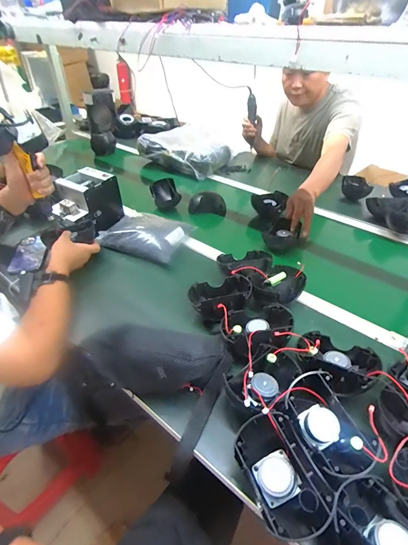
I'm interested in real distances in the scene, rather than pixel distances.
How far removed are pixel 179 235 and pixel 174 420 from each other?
1.670 feet

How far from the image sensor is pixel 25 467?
42.49 inches

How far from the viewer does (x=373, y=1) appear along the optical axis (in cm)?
46.1

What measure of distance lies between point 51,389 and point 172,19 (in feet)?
2.821

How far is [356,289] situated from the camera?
1.027 m

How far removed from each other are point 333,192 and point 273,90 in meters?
0.557

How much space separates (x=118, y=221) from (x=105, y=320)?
36.4 cm

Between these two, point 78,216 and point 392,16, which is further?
point 78,216

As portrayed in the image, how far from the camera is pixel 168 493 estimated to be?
1.860ft

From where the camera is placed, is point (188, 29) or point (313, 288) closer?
point (188, 29)

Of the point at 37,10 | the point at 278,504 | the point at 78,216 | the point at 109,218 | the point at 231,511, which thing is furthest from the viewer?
the point at 37,10

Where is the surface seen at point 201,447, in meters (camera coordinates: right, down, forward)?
(-0.004, 0.269, 0.457)

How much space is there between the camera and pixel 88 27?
0.788 m

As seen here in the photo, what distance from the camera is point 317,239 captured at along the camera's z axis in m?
1.085

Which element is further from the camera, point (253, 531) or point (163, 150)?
point (163, 150)

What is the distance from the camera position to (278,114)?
1.429 m

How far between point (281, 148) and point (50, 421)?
4.768 ft

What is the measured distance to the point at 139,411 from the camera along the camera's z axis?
32.48 inches

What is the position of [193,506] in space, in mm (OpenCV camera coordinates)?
(-21, 440, 557)

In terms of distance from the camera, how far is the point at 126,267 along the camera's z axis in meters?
0.798

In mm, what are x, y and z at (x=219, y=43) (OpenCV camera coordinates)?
(30, -452, 586)

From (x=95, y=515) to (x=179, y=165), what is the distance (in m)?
1.350

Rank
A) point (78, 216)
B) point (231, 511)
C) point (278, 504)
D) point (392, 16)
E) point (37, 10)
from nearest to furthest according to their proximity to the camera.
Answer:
1. point (278, 504)
2. point (392, 16)
3. point (231, 511)
4. point (78, 216)
5. point (37, 10)
